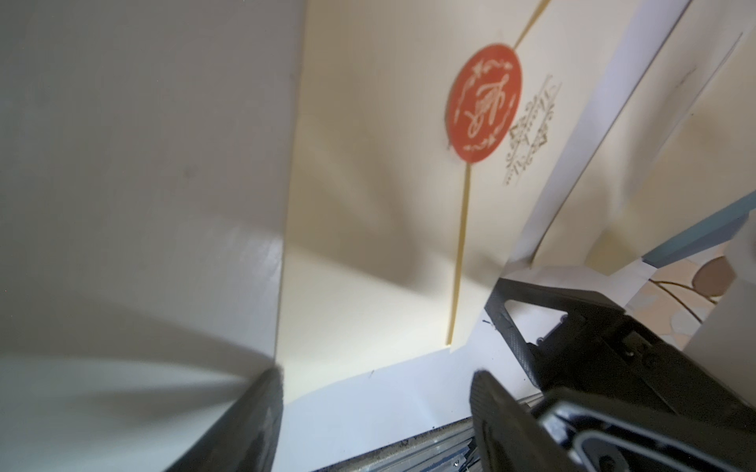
**Question:** Do we move right or left to line up with the round red seal sticker?
**Answer:** right

**Question:** Along the tool's pointing axis, how far past the tip is the round red seal sticker?
**Answer:** 0.031 m

